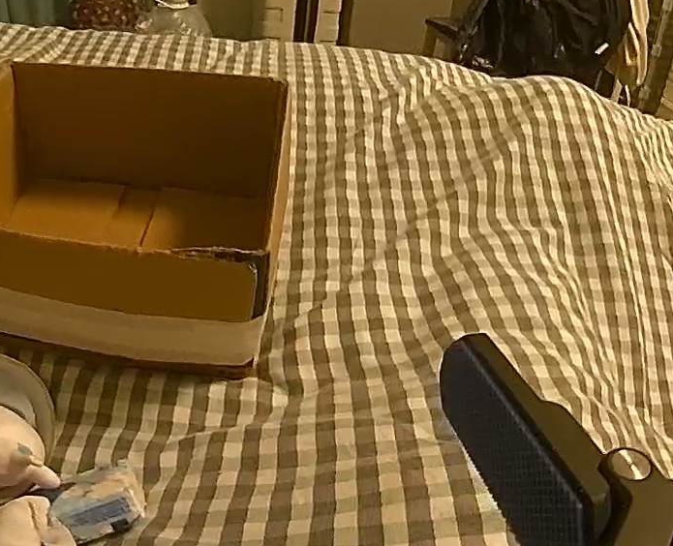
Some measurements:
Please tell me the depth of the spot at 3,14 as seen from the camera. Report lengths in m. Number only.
1.974
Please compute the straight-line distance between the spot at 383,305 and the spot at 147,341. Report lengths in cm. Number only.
15.3
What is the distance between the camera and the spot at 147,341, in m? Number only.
0.331
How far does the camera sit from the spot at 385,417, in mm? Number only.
293
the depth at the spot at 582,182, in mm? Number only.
487
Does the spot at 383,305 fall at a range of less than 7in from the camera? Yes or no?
no
